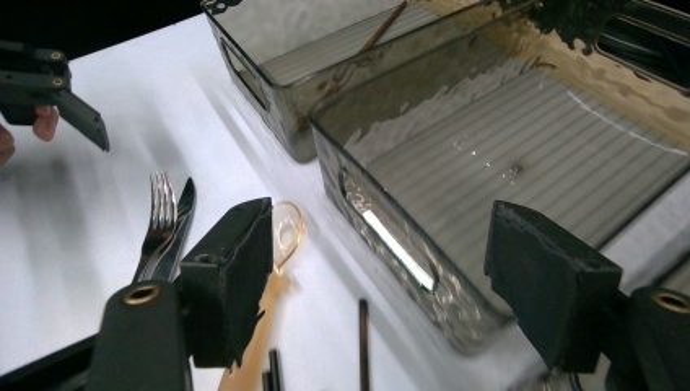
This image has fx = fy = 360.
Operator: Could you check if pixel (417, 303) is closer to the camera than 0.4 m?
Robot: Yes
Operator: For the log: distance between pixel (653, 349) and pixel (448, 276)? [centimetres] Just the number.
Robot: 10.2
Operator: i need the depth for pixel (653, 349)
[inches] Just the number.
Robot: 2.1
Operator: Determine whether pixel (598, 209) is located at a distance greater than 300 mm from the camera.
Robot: No
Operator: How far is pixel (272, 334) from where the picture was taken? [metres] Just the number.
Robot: 0.211
